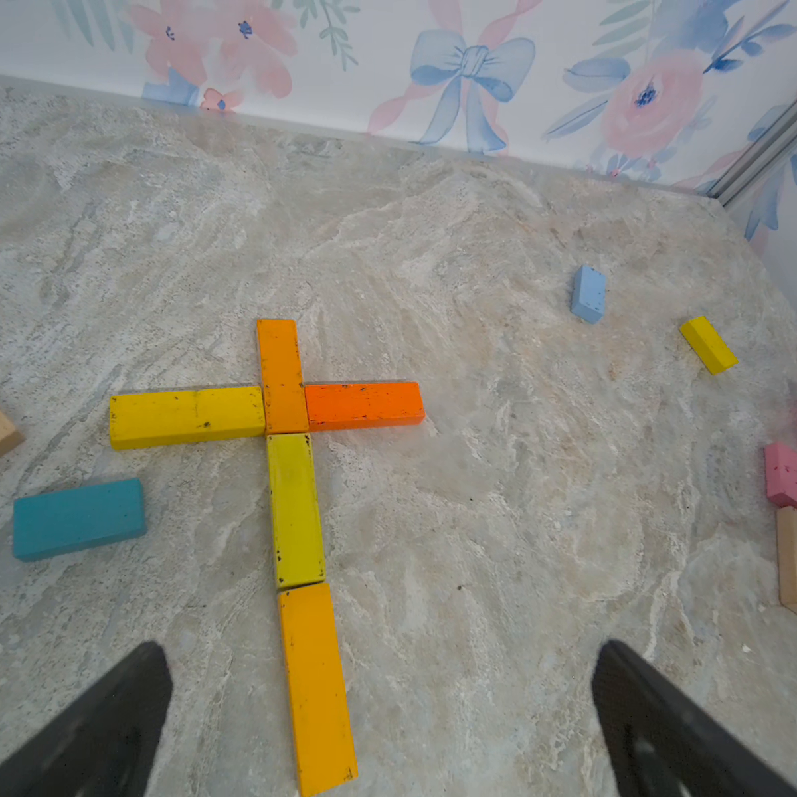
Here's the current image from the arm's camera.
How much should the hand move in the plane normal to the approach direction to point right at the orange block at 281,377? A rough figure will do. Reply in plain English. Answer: The sideways and vertical offset from the gripper's axis to the orange block at 281,377 is 7 cm to the left and 4 cm down.
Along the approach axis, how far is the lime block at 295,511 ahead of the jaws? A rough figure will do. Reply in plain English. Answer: Depth-wise, along the approach, the lime block at 295,511 lies in front of the fingers by 15 cm.
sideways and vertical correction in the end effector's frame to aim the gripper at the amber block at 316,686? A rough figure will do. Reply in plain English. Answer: The alignment correction needed for the amber block at 316,686 in the tool frame is 4 cm to the left and 14 cm down.
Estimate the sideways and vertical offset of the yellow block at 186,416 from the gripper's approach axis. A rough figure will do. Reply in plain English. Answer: To line the gripper up with the yellow block at 186,416 in its own frame, it should move 12 cm to the left and 4 cm down.
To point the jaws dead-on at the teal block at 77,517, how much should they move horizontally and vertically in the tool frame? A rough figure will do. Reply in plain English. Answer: To center the teal block at 77,517 on the tool axis, the gripper moves 16 cm to the left and 7 cm down.
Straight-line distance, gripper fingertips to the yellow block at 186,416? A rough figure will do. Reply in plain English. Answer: The straight-line distance between the gripper tips and the yellow block at 186,416 is 23 cm.
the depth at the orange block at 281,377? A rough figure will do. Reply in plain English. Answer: In camera coordinates, the orange block at 281,377 has a depth of 31 cm.
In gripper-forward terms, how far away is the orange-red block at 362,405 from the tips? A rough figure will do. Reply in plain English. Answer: In the gripper's forward direction, the gap from the tips to the orange-red block at 362,405 measures 22 cm.
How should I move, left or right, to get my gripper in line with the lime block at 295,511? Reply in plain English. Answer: Horizontally, the lime block at 295,511 is offset from the gripper to the left.
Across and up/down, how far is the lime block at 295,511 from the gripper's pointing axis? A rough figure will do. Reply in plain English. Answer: To line the gripper up with the lime block at 295,511 in its own frame, it should move 6 cm to the left and 9 cm down.
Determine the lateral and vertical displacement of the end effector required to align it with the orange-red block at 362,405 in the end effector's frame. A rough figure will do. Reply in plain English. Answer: The sideways and vertical offset from the gripper's axis to the orange-red block at 362,405 is 2 cm to the left and 6 cm down.
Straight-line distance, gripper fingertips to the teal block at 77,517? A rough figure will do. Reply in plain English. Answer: The teal block at 77,517 lies roughly 22 cm from the fingertips.
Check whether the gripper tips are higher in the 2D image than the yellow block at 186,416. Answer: No.
